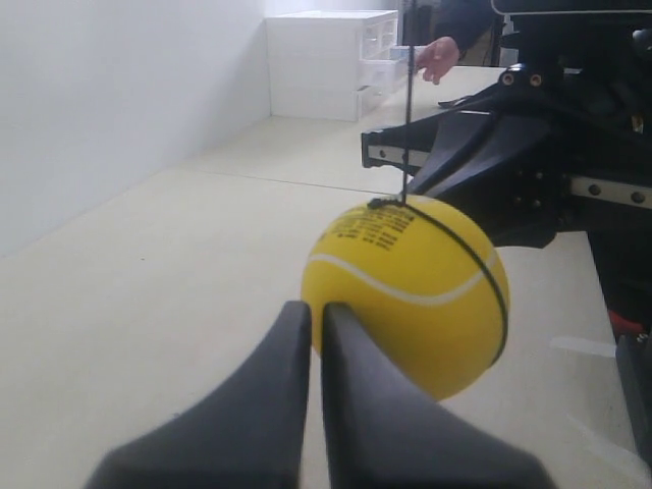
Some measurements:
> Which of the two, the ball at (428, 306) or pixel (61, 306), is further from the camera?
pixel (61, 306)
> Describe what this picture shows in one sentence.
A yellow ball with a dark cord around it hangs over a pale surface, with a black robotic gripper behind it and dark gripper fingers in the foreground.
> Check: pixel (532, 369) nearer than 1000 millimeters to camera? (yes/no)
Yes
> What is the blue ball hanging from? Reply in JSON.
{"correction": "The ball is yellow, not blue.", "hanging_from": "a dark cord"}
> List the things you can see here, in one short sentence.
I can see a ball, a cord, black robot parts, gripper fingers, white drawers, a person's hand and a pale surface.
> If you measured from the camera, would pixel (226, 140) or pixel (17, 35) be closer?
pixel (17, 35)
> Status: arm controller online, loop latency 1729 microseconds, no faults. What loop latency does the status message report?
The reported loop latency is 1729 microseconds.
